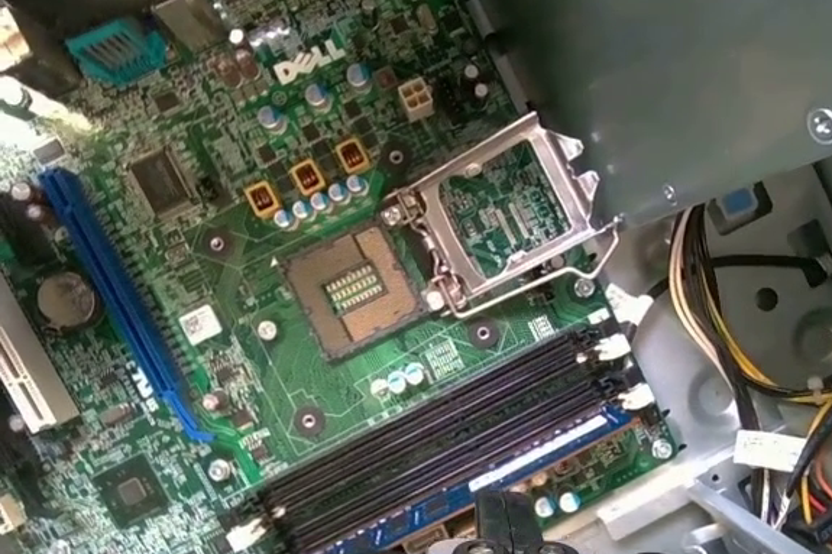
Query: Would pulling the processor socket toward the ram mean dragging it to the left in the image?
(a) no
(b) yes
Result: a
Query: A caption banner slides in from one edge of the photo. From which edge, top or bottom, must it come to cover the processor socket before the ram?
(a) top
(b) bottom
Result: a
Query: Which direction, right or left, must x grow across the image so that the processor socket gets a larger x than the ram?
(a) left
(b) right
Result: a
Query: If the photo is revealed on screen with a downward wipe, which of the processor socket or the ram shows up first?
(a) the processor socket
(b) the ram
Result: a
